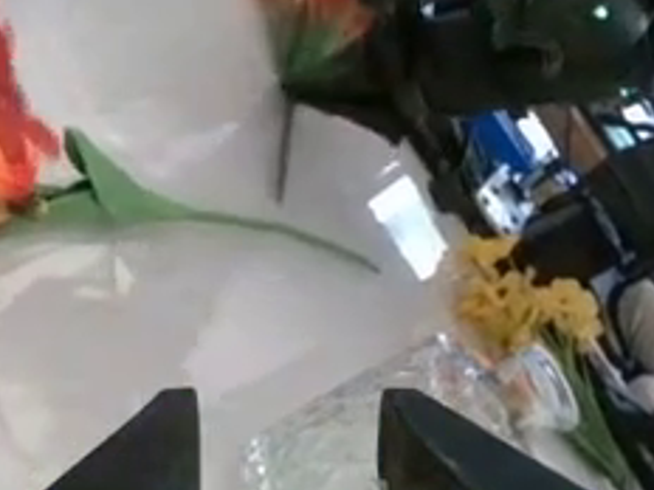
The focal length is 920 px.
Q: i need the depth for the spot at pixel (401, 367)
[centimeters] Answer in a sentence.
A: Looking through the camera, the spot at pixel (401, 367) is about 32.1 cm away.
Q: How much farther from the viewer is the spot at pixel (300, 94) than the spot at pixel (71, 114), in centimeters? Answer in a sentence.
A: The depth of the spot at pixel (300, 94) exceeds that of the spot at pixel (71, 114) by 19.1 cm.
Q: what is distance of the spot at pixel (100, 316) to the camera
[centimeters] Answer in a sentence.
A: The distance from the camera to the spot at pixel (100, 316) is 32.5 cm.
